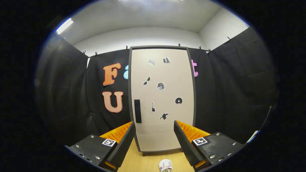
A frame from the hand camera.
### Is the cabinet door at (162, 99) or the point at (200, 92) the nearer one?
the cabinet door at (162, 99)

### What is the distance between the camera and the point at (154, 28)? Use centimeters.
~141.6 cm

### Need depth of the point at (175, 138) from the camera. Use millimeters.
~381 mm

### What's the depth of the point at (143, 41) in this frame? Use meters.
~1.311 m

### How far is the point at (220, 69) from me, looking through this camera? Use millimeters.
~908 mm

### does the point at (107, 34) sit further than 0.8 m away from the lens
yes

